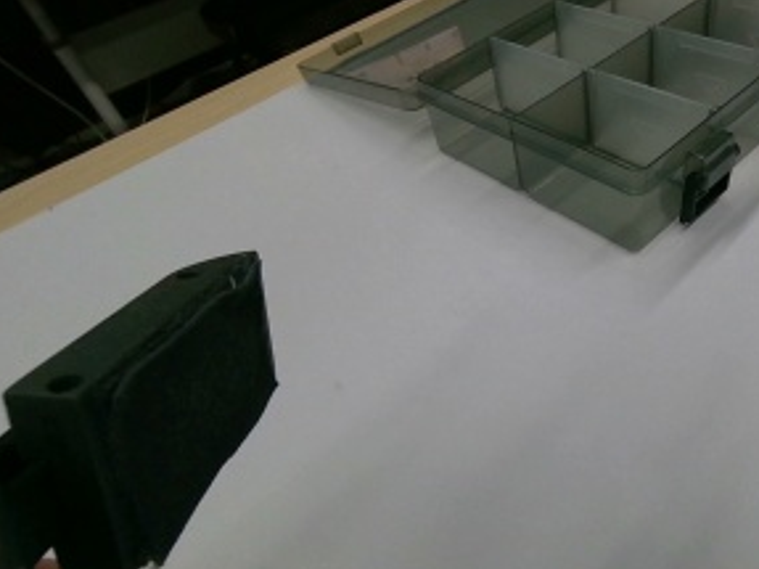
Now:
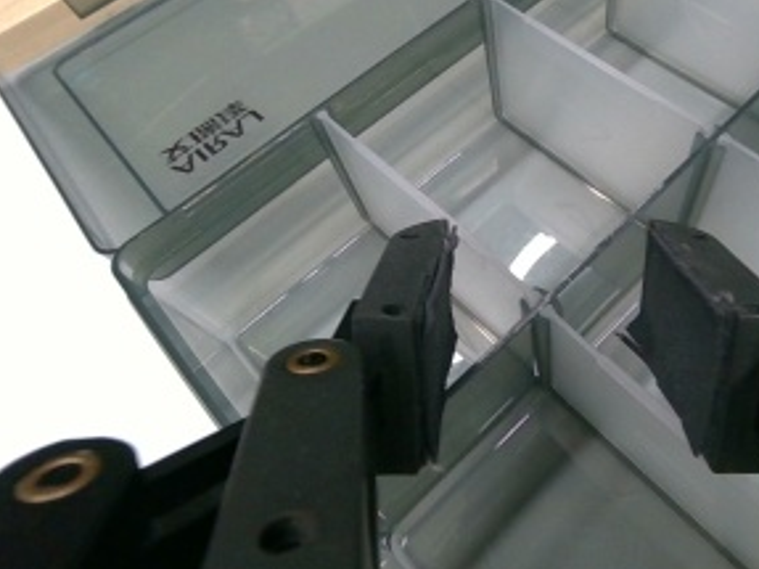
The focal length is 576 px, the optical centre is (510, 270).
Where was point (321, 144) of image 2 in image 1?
[492, 51]
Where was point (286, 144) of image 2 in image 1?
[479, 48]
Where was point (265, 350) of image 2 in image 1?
[459, 151]
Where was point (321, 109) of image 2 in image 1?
[493, 35]
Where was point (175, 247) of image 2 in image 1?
[437, 81]
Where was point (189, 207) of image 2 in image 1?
[443, 66]
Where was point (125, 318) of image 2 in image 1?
[387, 151]
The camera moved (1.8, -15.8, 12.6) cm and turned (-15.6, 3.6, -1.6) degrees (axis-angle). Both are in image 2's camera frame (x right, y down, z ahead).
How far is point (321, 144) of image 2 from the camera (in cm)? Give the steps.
In image 1: (492, 51)
Lens distortion: small
Corrected for the turn = (492, 51) rotated by (15.6, -3.6, 1.6) degrees = (459, -157)
Disparity in y = -157 - 144 = -301 px
Pixels from centre = -157 - 270 = -427 px
Depth = (focal length * move down - pixels from centre * move ahead) / disparity = (576 * (-15.8) - (-427) * 12.6) / (-301) = (-9100.8 - (-5380.2)) / (-301) = -3720.6 / (-301) = 12.4 cm
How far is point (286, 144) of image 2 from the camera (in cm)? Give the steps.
In image 1: (479, 48)
Lens distortion: small
Corrected for the turn = (479, 48) rotated by (15.6, -3.6, 1.6) degrees = (444, -163)
Disparity in y = -163 - 144 = -307 px
Pixels from centre = -163 - 270 = -433 px
Depth = (focal length * move down - pixels from centre * move ahead) / disparity = (576 * (-15.8) - (-433) * 12.6) / (-307) = (-9100.8 - (-5455.8)) / (-307) = -3645 / (-307) = 11.9 cm
